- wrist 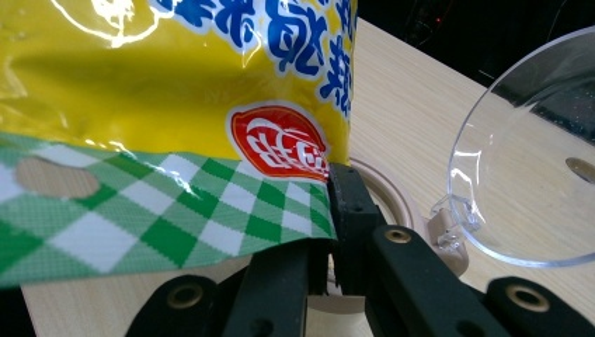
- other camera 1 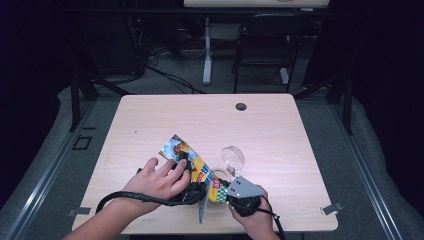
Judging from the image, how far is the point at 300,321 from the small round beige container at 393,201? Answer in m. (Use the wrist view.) around 0.108 m
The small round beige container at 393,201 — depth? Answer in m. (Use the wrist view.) around 0.147 m
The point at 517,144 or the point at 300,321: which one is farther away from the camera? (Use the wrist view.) the point at 517,144
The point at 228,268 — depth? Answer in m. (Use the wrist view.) around 0.200 m
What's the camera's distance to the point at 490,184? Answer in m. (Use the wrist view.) around 0.134 m
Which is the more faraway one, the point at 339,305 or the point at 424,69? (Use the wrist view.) the point at 424,69
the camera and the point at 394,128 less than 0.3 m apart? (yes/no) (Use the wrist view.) no
